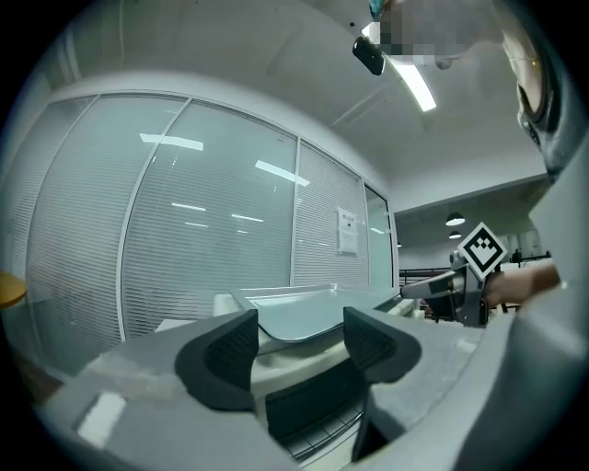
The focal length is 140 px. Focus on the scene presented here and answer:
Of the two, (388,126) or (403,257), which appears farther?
(403,257)

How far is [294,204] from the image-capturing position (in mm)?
1071

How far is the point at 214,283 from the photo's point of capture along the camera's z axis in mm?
704

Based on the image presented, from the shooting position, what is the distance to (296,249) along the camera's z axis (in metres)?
1.021

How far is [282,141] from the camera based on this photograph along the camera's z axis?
1.131 m

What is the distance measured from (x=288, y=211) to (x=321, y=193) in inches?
16.92

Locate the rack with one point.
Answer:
(317, 433)

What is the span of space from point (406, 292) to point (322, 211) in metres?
1.069

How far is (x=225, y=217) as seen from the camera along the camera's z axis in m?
0.791

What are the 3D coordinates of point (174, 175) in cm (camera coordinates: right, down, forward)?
(-74.5, -37.9, 64.1)

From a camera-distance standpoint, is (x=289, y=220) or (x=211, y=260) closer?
(x=211, y=260)

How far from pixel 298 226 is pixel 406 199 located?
217.2cm

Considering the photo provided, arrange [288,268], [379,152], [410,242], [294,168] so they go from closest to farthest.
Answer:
[288,268] < [294,168] < [379,152] < [410,242]

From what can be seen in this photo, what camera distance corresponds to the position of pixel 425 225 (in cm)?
330.0

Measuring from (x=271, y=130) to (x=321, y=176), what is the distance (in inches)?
25.69

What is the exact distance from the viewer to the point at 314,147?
1329 millimetres

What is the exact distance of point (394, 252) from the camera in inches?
79.23

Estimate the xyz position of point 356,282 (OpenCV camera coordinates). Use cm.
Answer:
(62.4, 47.8, 134.9)
